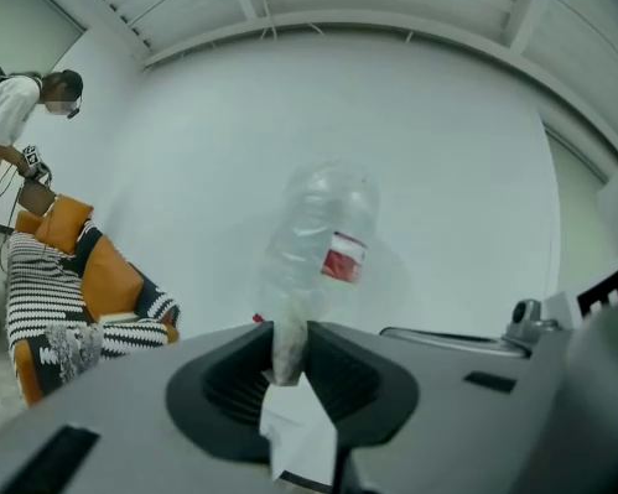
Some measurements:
Q: Locate the bottle with one point.
A: (x=317, y=242)
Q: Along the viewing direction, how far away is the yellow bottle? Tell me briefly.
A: I can't see the yellow bottle here.
